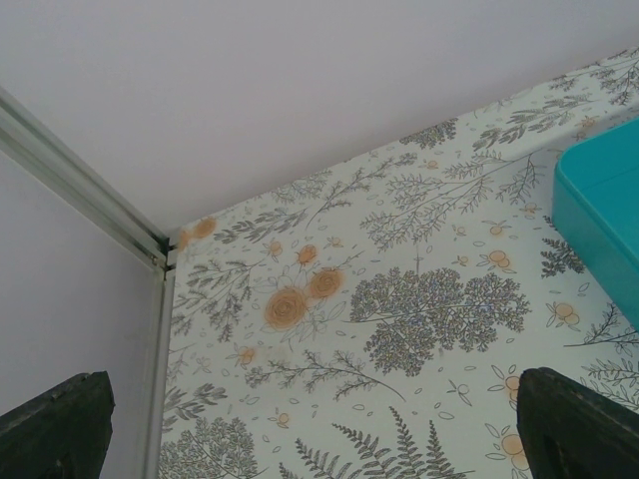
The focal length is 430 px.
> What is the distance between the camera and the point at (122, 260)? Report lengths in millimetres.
The point at (122, 260) sits about 463 mm away.
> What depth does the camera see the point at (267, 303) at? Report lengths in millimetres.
It's roughly 387 mm from the lens.
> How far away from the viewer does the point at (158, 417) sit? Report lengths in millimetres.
The camera is 364 mm from the point at (158, 417).
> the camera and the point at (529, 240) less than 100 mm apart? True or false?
false
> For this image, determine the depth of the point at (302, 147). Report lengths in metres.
Maybe 0.454 m.
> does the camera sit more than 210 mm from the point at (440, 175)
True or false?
true
